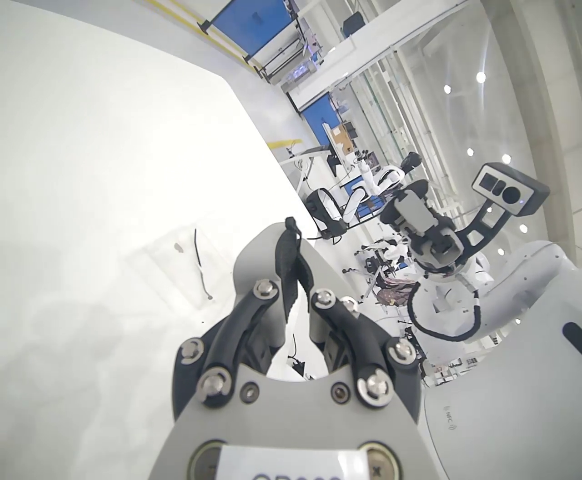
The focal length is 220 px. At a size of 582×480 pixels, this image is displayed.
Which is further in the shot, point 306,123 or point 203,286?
point 306,123

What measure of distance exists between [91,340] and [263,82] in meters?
5.075

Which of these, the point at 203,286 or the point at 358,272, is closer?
the point at 203,286

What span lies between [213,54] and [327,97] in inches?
131.50

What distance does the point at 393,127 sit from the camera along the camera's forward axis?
17.755 ft

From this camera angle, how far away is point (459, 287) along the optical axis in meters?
0.275

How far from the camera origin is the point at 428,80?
4616mm

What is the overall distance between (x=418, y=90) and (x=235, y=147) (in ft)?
19.532

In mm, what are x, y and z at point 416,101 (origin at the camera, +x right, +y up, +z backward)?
(2835, 3281, -4979)

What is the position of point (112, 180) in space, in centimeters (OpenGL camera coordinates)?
(-20.3, 6.6, -23.1)

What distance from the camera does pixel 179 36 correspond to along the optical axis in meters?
2.024

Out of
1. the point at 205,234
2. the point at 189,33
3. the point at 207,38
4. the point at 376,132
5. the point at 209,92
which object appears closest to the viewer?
the point at 205,234

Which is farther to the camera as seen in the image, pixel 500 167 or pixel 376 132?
pixel 376 132

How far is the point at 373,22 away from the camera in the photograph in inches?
149.98

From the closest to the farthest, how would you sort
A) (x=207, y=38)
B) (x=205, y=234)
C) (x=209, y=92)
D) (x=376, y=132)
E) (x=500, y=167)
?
(x=500, y=167) < (x=205, y=234) < (x=209, y=92) < (x=207, y=38) < (x=376, y=132)

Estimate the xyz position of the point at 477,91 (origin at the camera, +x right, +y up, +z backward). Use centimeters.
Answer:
(345.8, 284.5, -385.0)

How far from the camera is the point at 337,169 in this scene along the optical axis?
2607 millimetres

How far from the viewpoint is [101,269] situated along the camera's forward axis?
0.188m

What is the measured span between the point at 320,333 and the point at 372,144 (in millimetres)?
6500

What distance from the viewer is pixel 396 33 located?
3772mm

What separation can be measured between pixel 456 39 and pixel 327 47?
2465 mm

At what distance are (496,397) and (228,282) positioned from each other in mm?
447

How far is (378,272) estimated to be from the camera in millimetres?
3071
